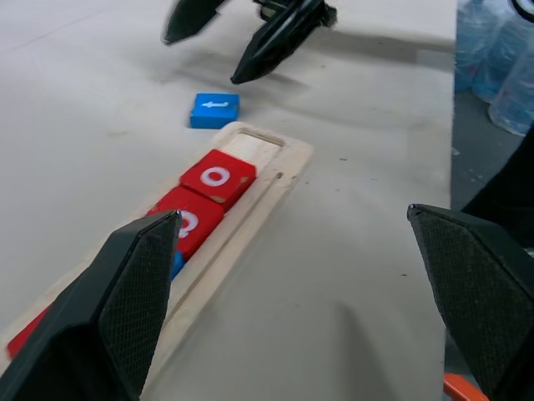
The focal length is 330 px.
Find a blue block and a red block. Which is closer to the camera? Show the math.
Blue block: at (215, 110), depth: about 21.6 cm
Red block: at (221, 177), depth: about 17.2 cm
Comparison: 17.2 < 21.6
Answer: red block
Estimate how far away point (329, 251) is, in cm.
15.0
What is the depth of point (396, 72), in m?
0.275
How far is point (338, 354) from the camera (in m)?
0.119
